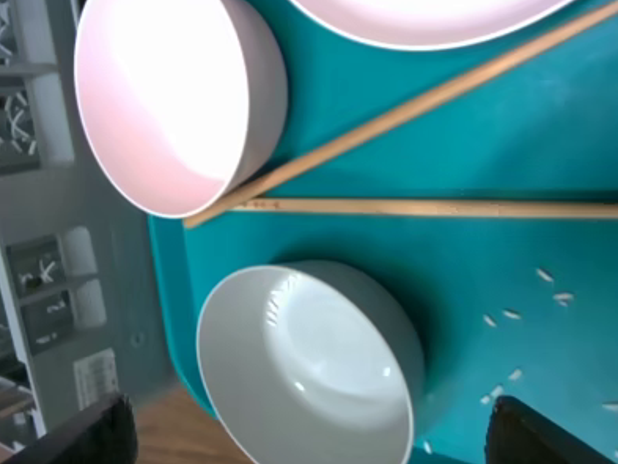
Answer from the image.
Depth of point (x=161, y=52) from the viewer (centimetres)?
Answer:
Close to 27.3 centimetres.
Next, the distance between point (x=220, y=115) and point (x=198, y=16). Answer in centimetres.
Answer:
Straight line: 5.0 centimetres.
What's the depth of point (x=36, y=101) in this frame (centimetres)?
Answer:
It's roughly 26.7 centimetres from the lens.
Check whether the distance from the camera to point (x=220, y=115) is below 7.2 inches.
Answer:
No
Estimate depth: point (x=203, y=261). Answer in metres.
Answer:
It's roughly 0.316 metres from the lens.
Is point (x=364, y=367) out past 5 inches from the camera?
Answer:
Yes
